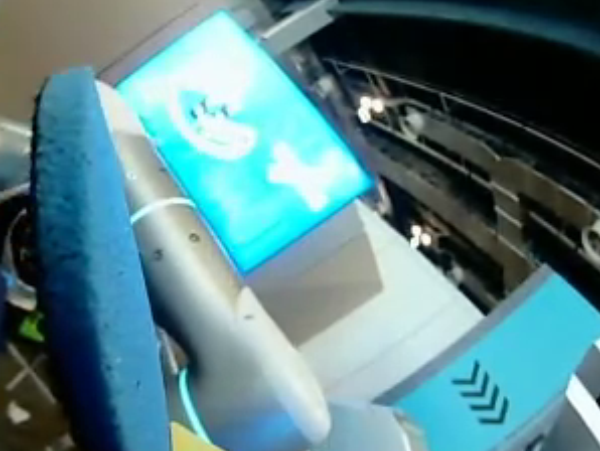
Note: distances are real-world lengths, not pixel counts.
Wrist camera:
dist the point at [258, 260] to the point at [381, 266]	1887 millimeters
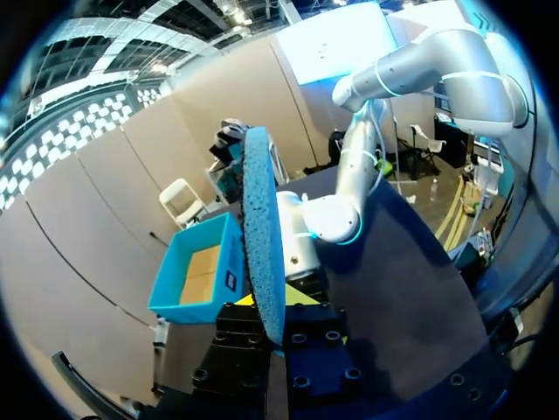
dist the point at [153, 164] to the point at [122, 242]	1061 millimeters
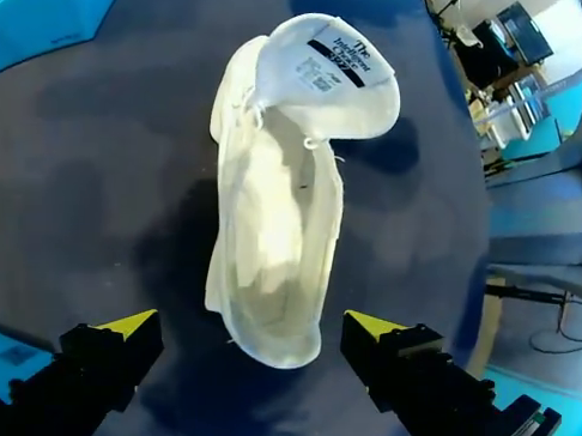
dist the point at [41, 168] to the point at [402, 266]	445 millimeters
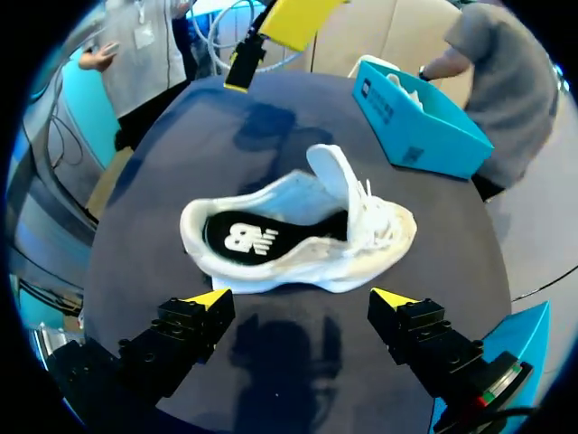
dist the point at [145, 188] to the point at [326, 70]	1909 millimeters
